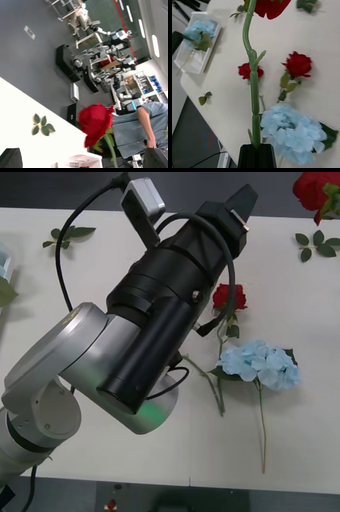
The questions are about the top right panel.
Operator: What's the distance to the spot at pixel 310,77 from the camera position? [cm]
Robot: That's 40.6 centimeters.
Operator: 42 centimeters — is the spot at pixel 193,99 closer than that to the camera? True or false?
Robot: False.
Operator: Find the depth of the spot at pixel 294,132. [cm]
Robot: Roughly 32.7 centimeters from the viewpoint.
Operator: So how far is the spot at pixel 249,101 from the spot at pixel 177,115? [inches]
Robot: Looks like 107.4 inches.
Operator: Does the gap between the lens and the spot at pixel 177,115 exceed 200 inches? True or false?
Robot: False.
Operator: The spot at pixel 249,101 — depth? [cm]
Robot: It's 54.9 centimeters away.
